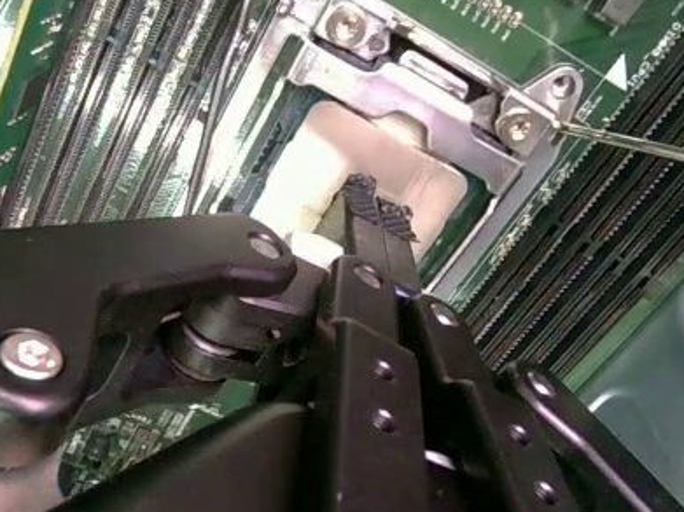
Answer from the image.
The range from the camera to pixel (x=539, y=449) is 93 millimeters.
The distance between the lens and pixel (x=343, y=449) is 74 millimeters.
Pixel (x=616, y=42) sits 161 millimeters from the camera.
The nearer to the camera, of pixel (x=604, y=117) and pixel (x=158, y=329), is pixel (x=158, y=329).
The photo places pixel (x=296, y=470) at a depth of 77 millimeters.
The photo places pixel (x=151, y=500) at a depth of 64 millimeters.
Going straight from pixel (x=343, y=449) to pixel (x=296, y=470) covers 7 millimeters.
